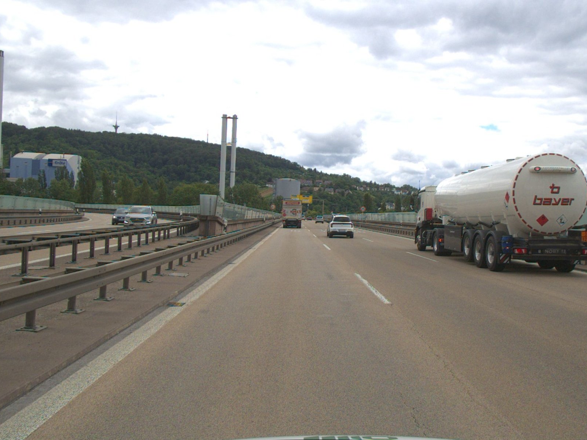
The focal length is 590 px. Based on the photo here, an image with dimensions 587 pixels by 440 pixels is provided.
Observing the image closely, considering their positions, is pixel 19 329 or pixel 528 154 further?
pixel 528 154

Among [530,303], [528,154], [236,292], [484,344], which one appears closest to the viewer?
[484,344]

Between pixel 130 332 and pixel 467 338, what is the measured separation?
440 centimetres

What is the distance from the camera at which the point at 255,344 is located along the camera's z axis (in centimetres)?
715

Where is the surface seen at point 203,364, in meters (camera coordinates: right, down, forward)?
(-0.94, 1.43, 6.24)

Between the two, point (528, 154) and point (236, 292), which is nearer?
point (236, 292)

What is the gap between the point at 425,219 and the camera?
28.2m

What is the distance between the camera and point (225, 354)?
6642 millimetres

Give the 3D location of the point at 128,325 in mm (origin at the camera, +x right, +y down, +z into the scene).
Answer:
(-2233, 1366, 8146)

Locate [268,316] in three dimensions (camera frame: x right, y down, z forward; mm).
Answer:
(-382, 1418, 9107)

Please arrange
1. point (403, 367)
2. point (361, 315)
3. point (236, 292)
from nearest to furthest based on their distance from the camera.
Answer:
1. point (403, 367)
2. point (361, 315)
3. point (236, 292)

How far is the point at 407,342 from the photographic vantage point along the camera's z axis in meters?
7.27

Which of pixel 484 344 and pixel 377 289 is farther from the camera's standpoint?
pixel 377 289

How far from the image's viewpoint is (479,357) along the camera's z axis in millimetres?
6502

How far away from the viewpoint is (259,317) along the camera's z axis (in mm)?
9091

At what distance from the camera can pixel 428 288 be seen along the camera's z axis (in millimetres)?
12965

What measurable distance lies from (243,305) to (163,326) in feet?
7.08

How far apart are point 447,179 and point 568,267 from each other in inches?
371

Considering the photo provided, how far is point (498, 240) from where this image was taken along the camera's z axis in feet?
57.5

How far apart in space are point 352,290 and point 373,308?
241cm

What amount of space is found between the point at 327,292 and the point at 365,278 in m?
3.10

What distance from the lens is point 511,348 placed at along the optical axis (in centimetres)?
699

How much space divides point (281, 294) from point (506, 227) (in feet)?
30.2
